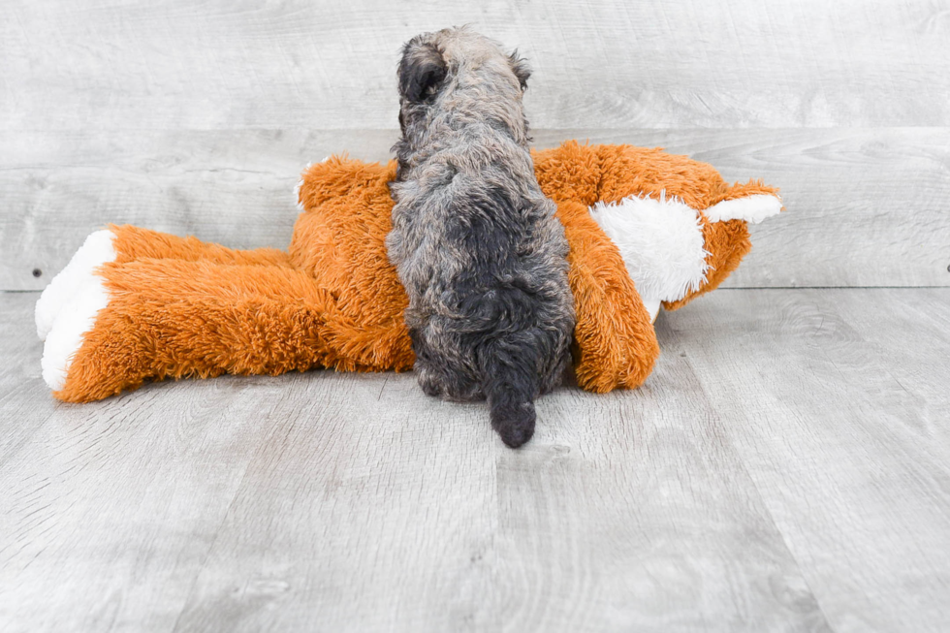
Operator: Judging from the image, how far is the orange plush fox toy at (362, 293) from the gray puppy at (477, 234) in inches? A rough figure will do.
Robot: 5
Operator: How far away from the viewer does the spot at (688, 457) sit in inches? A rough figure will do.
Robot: 27
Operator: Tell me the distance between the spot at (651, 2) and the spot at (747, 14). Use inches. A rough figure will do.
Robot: 3
